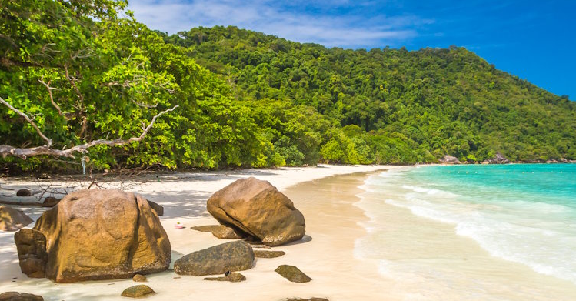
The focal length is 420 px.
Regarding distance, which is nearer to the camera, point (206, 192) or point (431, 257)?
point (431, 257)

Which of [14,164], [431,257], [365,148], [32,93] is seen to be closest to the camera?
[431,257]

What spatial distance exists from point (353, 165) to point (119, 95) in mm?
65149

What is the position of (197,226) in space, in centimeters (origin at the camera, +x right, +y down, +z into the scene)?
(-202, 174, 958)

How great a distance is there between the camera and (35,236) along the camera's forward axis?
5.90 meters

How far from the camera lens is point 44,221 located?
6.02 metres

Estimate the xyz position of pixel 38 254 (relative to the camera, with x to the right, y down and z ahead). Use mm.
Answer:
(-3264, 1391, 5786)

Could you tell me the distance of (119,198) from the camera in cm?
590

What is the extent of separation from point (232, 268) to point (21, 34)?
613 cm

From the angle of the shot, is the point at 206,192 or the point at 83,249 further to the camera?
the point at 206,192

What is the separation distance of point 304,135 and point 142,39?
29.8 meters

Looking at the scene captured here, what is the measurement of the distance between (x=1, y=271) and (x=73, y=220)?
1302mm

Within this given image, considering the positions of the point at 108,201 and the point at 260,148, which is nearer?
the point at 108,201

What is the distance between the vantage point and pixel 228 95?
3712cm

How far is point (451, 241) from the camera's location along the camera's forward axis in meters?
8.68

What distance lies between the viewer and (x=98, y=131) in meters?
16.7

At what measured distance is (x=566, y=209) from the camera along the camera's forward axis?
50.0 feet

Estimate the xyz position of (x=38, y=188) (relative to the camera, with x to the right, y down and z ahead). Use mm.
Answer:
(-9093, 1467, 16238)

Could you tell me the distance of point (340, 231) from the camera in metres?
9.87

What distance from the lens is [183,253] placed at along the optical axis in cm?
727

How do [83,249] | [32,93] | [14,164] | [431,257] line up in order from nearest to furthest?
1. [83,249]
2. [431,257]
3. [32,93]
4. [14,164]

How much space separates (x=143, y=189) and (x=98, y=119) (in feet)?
22.9

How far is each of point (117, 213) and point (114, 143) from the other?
53.4 inches
